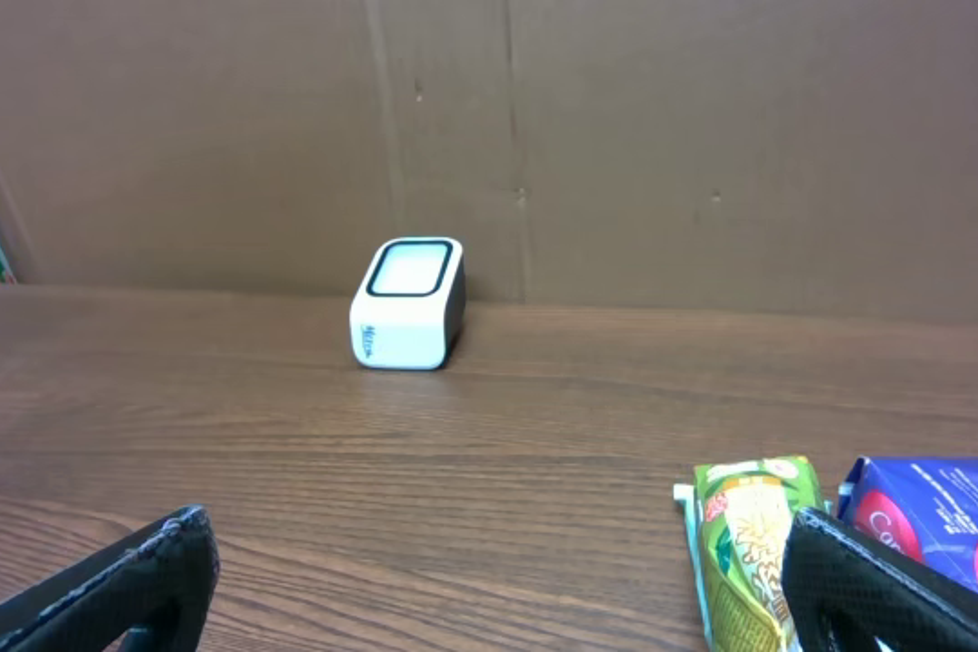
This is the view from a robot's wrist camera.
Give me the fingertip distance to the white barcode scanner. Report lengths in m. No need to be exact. 0.44
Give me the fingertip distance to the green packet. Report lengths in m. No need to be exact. 0.20
